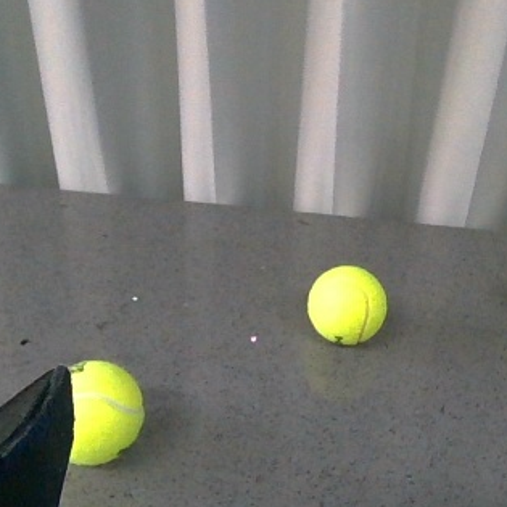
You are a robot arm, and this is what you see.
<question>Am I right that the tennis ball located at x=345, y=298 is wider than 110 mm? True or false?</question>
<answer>false</answer>
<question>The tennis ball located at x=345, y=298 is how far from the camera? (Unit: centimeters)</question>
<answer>Its depth is about 52.5 cm.</answer>
